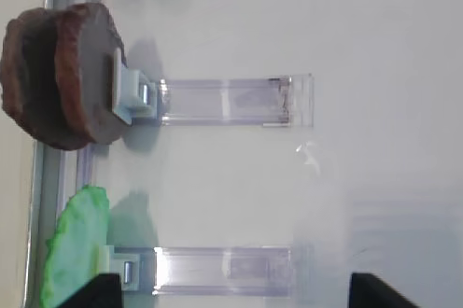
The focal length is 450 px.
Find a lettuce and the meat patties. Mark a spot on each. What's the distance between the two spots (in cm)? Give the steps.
Lettuce: pixel (75, 248), depth ≈ 26.2 cm
Meat patties: pixel (60, 75), depth ≈ 26.0 cm
Gap in the image plane ≈ 9.9 cm
Depth gap = 26.2 − 26.0 = 0.2 cm
Straight-line distance = √(gap in the image plane² + depth gap²) = √(9.9² + 0.2²) = 9.9 cm
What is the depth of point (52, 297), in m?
0.24
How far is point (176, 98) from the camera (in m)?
0.35
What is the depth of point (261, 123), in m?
0.34
